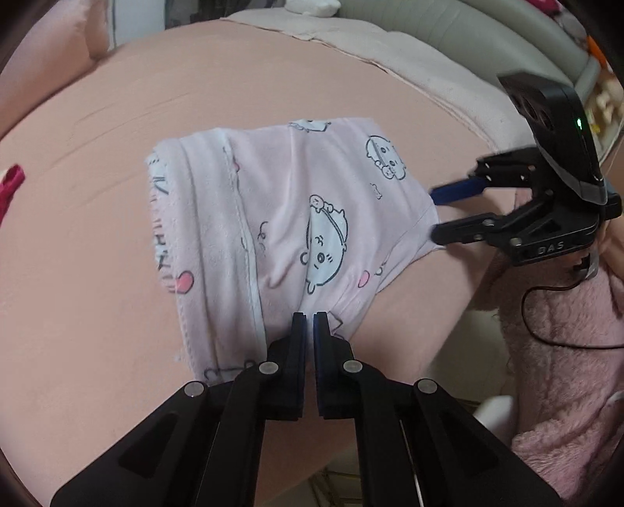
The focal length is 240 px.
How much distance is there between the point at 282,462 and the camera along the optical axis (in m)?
0.101

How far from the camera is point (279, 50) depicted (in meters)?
0.396

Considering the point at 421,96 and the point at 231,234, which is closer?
the point at 231,234

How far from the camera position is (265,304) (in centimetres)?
11.7

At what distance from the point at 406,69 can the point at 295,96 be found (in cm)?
38.6

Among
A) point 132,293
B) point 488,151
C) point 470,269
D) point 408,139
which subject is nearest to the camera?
point 132,293

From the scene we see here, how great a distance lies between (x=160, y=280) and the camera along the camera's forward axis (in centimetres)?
13.6

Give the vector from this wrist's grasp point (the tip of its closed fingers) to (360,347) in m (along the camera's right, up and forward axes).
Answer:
(0.033, -0.021, 0.010)

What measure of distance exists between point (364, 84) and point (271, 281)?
1.388 ft

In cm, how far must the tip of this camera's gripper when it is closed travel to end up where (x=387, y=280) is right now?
6.2

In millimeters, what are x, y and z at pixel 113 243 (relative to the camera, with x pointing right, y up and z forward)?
(-147, 11, 139)

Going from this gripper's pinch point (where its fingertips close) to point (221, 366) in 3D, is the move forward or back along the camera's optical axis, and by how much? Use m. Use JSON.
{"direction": "back", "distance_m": 0.028}

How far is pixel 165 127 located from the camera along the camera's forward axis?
20.8 cm

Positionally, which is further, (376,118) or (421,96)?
(421,96)

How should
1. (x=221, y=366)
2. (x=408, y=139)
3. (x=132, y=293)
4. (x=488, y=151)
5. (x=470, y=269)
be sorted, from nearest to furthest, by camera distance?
(x=221, y=366) → (x=132, y=293) → (x=470, y=269) → (x=408, y=139) → (x=488, y=151)

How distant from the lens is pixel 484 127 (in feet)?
1.092

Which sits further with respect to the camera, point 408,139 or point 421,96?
point 421,96

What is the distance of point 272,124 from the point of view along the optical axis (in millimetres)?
231

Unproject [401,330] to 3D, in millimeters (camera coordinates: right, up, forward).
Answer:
(64, -49, 151)

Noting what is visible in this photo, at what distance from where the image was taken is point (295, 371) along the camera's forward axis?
0.081 metres

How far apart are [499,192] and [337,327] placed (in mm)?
340

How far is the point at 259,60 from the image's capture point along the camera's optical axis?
0.343 m

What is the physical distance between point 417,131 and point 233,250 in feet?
1.074

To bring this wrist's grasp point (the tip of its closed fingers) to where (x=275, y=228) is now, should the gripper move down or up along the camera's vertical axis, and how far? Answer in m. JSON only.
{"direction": "up", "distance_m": 0.051}

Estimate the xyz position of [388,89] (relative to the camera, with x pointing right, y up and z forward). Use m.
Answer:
(0.157, 0.330, 0.368)

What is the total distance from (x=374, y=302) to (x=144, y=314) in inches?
5.94

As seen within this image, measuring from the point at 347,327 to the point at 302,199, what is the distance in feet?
0.259
